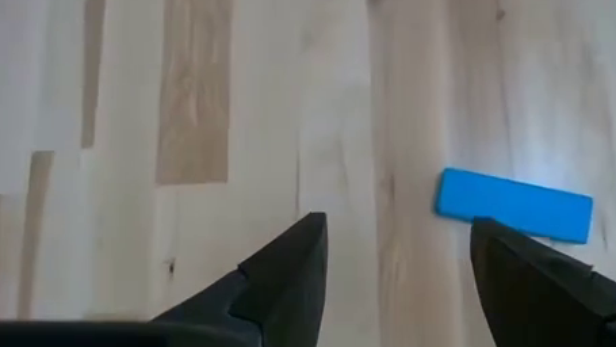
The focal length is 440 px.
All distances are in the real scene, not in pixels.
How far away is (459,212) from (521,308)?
14.7cm

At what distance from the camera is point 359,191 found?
0.248m

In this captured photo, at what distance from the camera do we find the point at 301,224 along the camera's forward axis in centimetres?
10.0

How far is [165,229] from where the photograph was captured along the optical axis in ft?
0.896

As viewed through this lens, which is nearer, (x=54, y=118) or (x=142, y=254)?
(x=142, y=254)

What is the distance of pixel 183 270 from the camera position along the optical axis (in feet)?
0.874

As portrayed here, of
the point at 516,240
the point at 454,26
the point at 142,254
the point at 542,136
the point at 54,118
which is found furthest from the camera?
the point at 54,118

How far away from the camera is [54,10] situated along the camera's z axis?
318 millimetres

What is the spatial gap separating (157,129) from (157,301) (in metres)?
0.103

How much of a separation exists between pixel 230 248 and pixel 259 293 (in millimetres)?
198

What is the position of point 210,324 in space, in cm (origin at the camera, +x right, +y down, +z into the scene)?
(-1.2, 2.0, 6.0)

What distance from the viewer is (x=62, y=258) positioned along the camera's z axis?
11.27 inches

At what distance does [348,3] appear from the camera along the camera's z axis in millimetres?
266

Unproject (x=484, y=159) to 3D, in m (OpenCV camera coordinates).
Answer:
(0.097, -0.008, 0.233)

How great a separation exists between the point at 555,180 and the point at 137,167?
24.4 cm

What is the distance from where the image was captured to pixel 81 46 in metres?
0.308

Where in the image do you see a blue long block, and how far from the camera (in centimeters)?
(515,206), 21.2 centimeters

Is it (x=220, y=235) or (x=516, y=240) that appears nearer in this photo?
(x=516, y=240)
